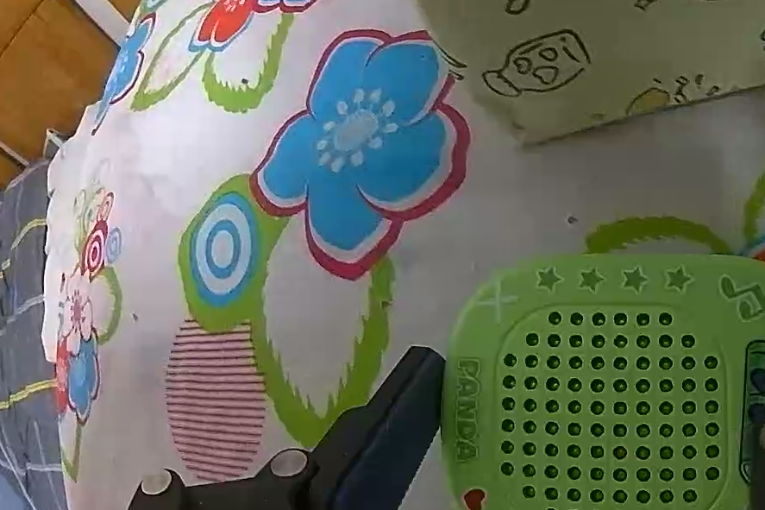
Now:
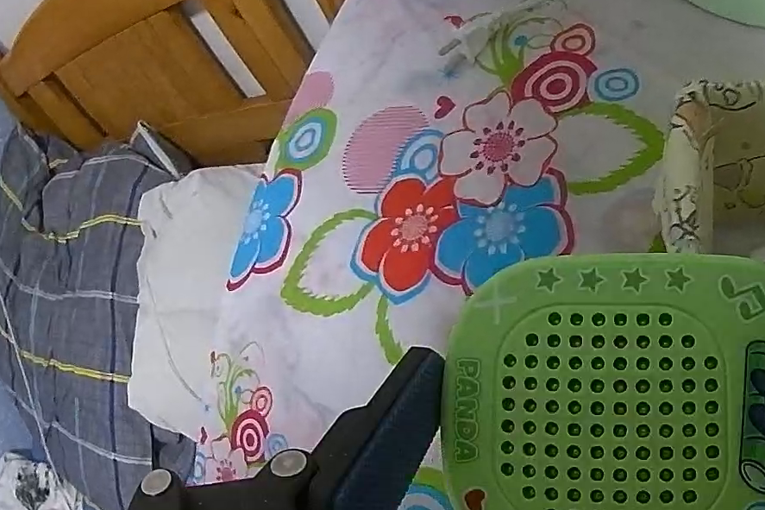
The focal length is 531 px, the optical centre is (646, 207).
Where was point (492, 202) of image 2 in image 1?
out of view
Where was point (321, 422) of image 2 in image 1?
[149, 193]
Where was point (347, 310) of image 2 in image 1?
[180, 82]
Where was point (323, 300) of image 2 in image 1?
[163, 87]
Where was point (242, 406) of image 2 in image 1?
[92, 227]
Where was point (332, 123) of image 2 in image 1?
out of view
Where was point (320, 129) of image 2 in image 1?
out of view
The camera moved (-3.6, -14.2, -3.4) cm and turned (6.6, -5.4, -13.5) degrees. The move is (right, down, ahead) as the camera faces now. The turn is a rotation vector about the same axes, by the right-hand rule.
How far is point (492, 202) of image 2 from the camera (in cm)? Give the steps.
In image 1: out of view, so can't triangulate
Depth: about 27.1 cm
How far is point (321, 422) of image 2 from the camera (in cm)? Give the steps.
In image 1: (149, 193)
Lens distortion: too large to triangulate
Depth: about 21.0 cm
